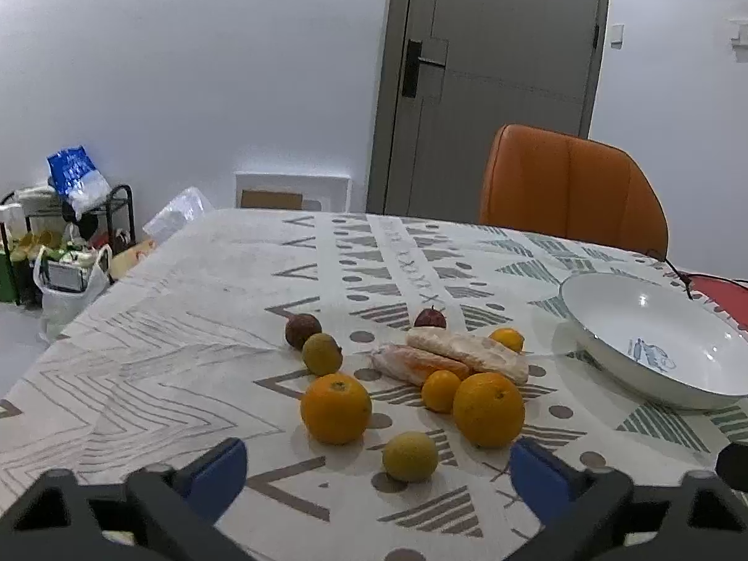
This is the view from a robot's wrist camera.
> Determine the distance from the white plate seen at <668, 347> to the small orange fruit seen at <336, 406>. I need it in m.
0.339
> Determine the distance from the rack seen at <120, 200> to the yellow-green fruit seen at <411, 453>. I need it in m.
1.913
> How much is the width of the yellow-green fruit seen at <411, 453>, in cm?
2.9
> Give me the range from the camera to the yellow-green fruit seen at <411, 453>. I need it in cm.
22.8
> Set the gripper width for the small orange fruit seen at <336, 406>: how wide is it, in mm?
38
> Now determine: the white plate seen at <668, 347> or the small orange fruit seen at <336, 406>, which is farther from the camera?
white plate
